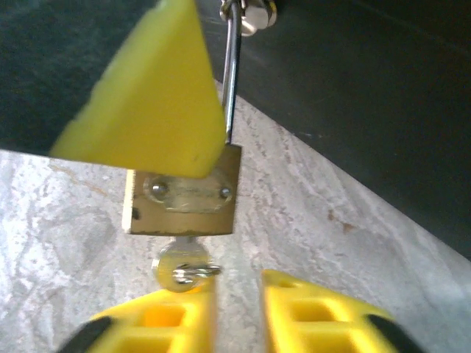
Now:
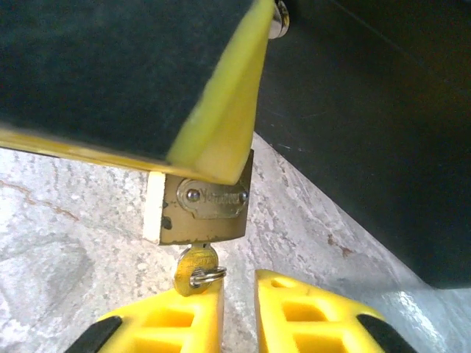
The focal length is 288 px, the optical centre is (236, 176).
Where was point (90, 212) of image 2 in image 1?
[116, 189]
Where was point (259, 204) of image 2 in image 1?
[259, 181]
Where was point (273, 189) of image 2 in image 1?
[274, 166]
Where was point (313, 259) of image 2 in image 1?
[310, 233]
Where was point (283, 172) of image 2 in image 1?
[286, 149]
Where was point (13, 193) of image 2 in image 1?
[63, 176]
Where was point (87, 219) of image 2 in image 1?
[113, 195]
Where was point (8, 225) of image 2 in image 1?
[59, 200]
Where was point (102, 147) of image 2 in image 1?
moved
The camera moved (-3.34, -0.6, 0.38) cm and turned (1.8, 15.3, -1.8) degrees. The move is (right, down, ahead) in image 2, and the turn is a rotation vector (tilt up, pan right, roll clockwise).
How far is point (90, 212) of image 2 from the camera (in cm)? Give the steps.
Match in image 1: (116, 189)
Lens distortion: small
Corrected for the turn = (116, 189) rotated by (-1.8, -15.3, 1.8) degrees = (11, 195)
Shift in x = 11 - 90 = -79 px
Pixels from centre = 11 - 236 = -225 px
Depth = (focal length × move right - pixels from centre × move ahead) / shift = (288 × (-3.34) - (-225) × 0.38) / (-79) = (-961.92 - (-85.5)) / (-79) = -876.42 / (-79) = 11.1 cm
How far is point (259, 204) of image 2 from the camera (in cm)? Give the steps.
Match in image 1: (259, 181)
Lens distortion: small
Corrected for the turn = (259, 181) rotated by (-1.8, -15.3, 1.8) degrees = (181, 190)
Shift in x = 181 - 259 = -78 px
Pixels from centre = 181 - 236 = -55 px
Depth = (focal length × move right - pixels from centre × move ahead) / shift = (288 × (-3.34) - (-55) × 0.38) / (-78) = (-961.92 - (-20.9)) / (-78) = -941.02 / (-78) = 12.1 cm
